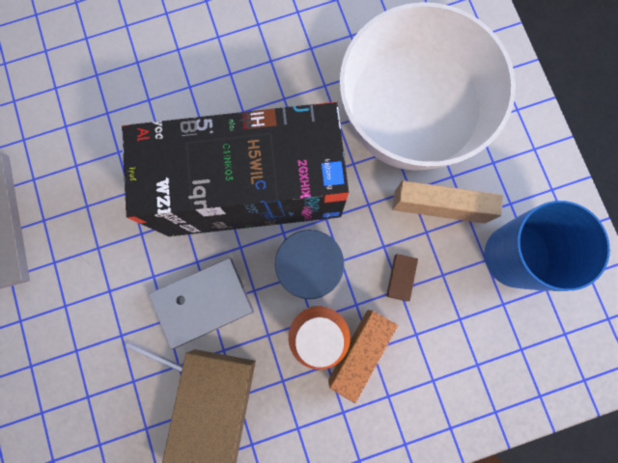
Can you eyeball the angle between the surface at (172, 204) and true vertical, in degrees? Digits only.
90

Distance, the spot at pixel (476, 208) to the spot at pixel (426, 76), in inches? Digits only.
5.6

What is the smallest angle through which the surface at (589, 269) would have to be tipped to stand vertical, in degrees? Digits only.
2

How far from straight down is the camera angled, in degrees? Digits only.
9

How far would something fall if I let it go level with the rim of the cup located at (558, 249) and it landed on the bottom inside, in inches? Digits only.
3.0

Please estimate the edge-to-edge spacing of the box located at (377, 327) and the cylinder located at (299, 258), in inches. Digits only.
1.4

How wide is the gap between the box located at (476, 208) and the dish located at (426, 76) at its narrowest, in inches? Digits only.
0.5

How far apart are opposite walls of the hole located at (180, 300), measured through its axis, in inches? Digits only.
0.3

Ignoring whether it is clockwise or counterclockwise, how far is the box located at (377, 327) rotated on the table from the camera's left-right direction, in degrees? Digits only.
60

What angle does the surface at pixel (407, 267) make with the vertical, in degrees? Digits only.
90

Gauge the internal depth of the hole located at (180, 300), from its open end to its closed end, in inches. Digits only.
0.4

